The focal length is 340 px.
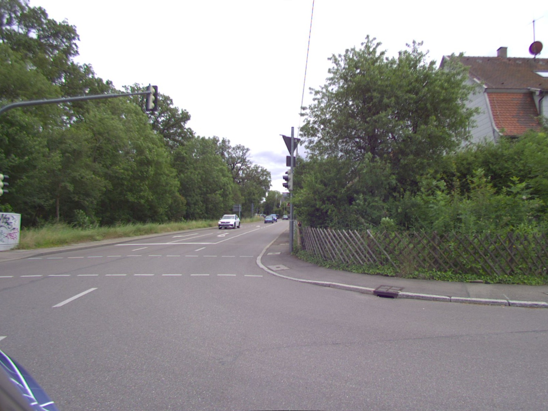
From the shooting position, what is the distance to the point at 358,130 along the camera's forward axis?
11043 mm

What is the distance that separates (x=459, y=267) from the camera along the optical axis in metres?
7.87

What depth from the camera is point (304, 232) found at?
11.9 meters

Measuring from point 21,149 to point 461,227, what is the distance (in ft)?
70.0

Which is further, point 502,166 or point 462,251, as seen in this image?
point 502,166

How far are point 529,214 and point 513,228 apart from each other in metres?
0.50

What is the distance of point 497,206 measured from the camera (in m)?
8.94

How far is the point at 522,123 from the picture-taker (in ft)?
58.2

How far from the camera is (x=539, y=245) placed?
7215 millimetres

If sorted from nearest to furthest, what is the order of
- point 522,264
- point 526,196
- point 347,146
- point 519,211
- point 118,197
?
point 522,264 < point 519,211 < point 526,196 < point 347,146 < point 118,197

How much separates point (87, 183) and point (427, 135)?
75.1ft

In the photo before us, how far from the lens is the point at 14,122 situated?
18742 mm

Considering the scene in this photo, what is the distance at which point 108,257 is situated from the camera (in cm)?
1288

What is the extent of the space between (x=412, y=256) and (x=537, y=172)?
5452mm

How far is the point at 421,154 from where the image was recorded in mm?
11053

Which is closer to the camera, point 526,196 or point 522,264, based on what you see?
point 522,264

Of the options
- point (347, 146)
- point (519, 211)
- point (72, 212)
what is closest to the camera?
point (519, 211)

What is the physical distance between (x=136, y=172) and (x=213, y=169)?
662 inches

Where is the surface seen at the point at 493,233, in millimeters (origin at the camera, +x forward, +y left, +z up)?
(8115, -5375, -676)

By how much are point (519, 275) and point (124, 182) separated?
1273 inches

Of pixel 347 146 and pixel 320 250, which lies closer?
pixel 320 250

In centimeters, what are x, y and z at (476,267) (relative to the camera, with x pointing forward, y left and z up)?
(747, -455, -135)

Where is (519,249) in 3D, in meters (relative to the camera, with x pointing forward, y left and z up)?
(7.25, -5.39, -0.95)
